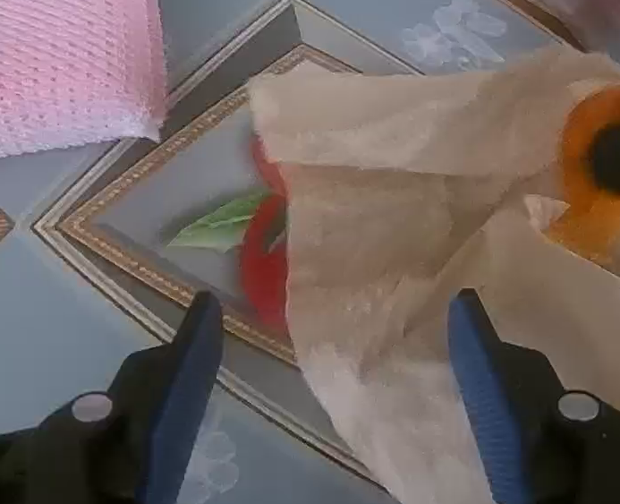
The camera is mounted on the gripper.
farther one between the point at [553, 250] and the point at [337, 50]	The point at [337, 50].
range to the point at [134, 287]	14.6 centimetres.
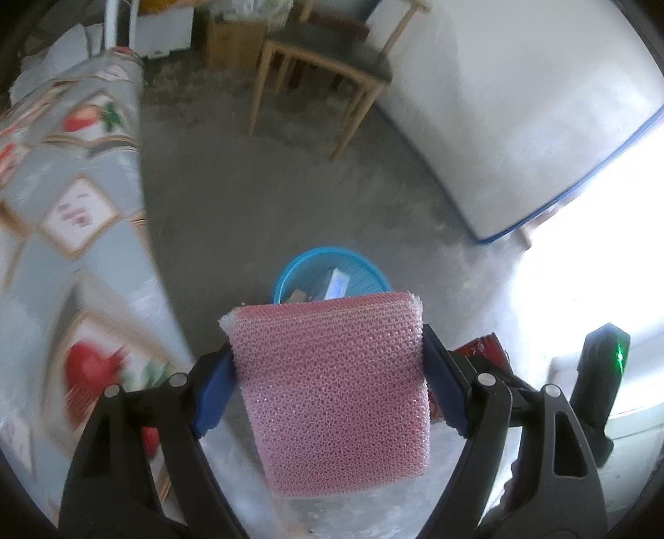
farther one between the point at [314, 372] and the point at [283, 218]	The point at [283, 218].
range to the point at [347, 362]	9.4 centimetres.
